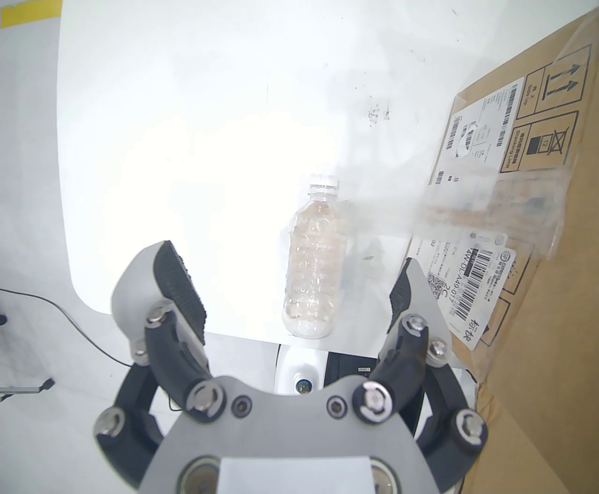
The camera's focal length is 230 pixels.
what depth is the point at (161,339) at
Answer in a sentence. The distance between the lens and the point at (161,339) is 3.0 in.
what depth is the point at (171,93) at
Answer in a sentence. The distance between the lens and the point at (171,93) is 9.9 in.
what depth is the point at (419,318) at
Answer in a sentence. The distance between the lens and the point at (419,318) is 3.4 in.
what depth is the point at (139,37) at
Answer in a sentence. The distance between the lens and the point at (139,37) is 9.3 in.
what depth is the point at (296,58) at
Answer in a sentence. The distance between the lens and the point at (296,58) is 9.2 in.
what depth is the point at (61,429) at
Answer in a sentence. The distance between the lens and the point at (61,429) is 51.8 in.
